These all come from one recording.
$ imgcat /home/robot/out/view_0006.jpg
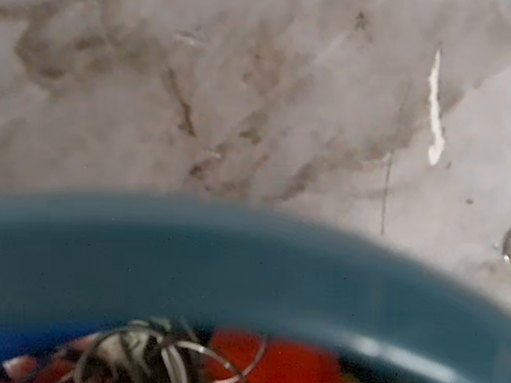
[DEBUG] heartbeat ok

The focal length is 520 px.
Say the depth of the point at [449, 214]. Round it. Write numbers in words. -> ten centimetres
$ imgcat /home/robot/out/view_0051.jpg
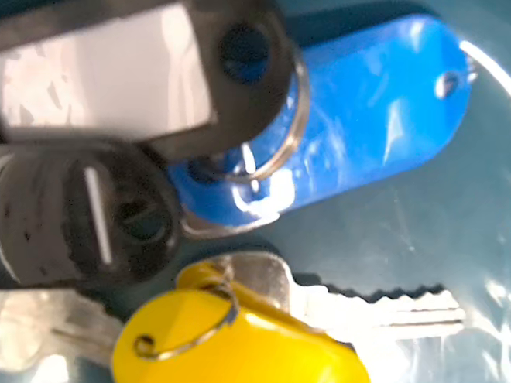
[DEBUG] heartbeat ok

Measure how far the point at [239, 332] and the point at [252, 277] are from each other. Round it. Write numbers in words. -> one centimetre
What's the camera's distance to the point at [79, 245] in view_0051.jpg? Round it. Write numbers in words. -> seven centimetres
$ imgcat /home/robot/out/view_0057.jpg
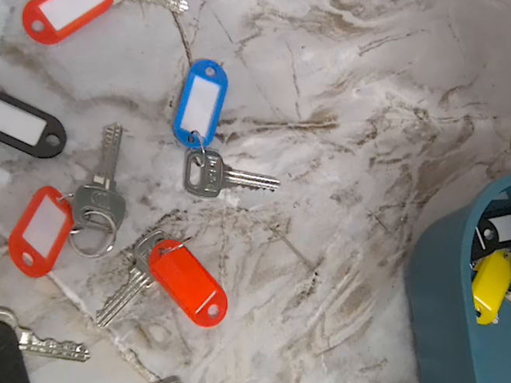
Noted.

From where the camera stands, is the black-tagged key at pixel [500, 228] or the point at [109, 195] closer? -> the point at [109, 195]
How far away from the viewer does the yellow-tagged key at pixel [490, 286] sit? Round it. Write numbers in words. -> thirty centimetres
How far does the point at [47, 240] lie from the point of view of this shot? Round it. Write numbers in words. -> twenty-three centimetres
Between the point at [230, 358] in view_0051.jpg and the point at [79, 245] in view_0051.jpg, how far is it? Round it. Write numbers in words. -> three centimetres
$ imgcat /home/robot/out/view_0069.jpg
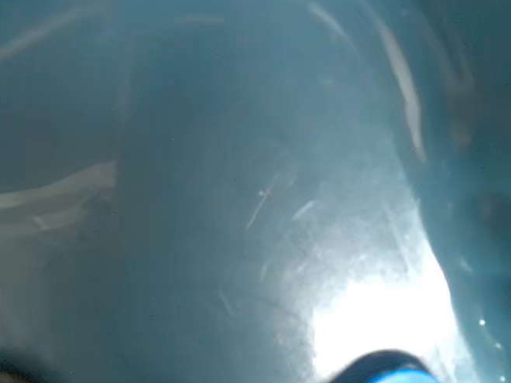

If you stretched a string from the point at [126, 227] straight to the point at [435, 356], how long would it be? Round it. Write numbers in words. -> six centimetres
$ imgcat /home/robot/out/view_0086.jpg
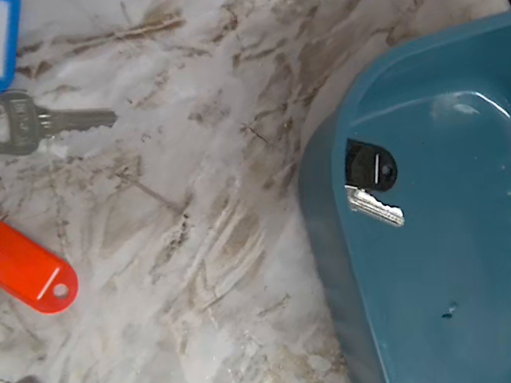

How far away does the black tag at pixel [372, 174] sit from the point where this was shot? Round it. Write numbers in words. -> twenty-six centimetres
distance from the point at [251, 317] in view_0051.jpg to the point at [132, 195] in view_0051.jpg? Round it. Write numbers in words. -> three centimetres
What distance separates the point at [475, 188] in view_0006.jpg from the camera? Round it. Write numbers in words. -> ten centimetres
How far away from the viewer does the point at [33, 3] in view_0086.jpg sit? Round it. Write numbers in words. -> twenty-three centimetres
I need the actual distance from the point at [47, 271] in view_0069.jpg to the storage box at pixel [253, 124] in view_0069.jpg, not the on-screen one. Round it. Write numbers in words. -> four centimetres
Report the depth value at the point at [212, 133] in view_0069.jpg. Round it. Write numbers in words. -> eight centimetres
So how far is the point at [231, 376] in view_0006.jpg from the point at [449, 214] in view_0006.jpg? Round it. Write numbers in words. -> five centimetres
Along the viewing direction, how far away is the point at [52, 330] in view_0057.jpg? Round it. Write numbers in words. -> twenty-four centimetres
